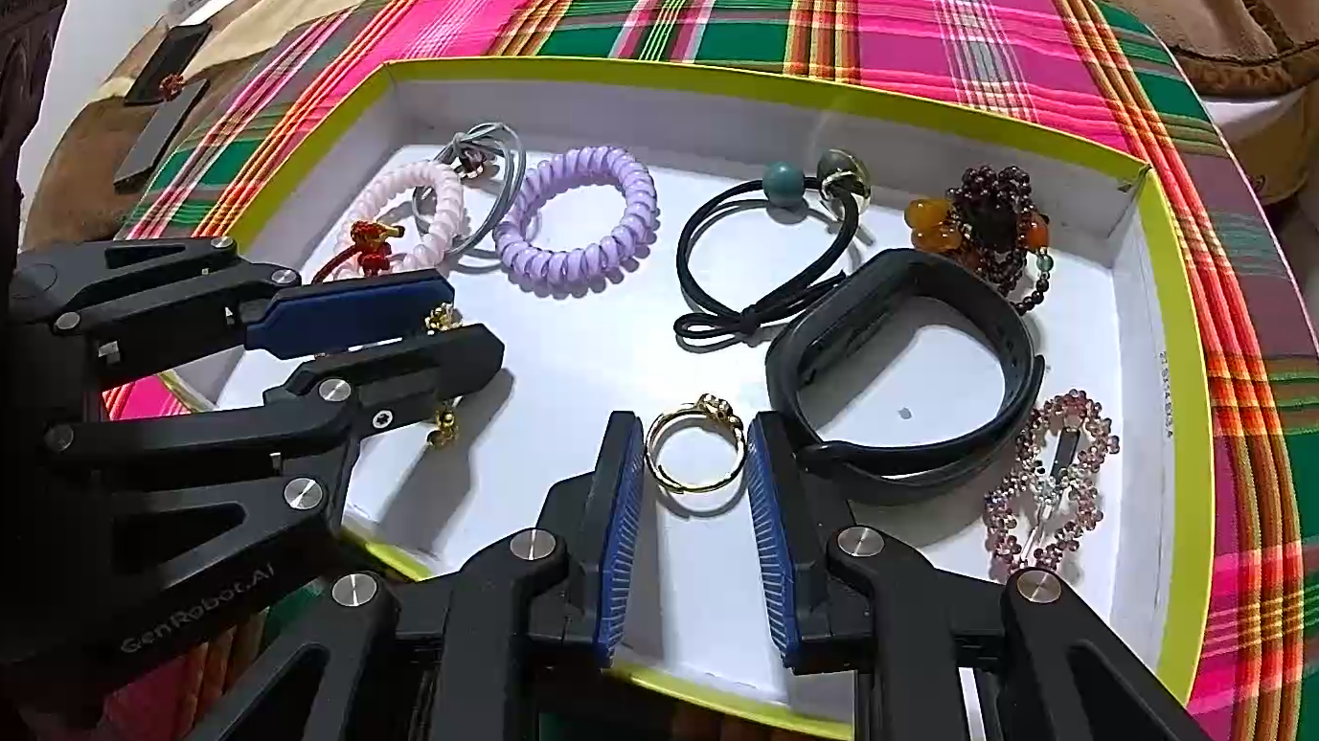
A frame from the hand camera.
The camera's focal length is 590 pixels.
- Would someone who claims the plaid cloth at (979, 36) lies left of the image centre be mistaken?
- Yes.
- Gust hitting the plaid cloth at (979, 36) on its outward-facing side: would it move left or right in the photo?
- Left.
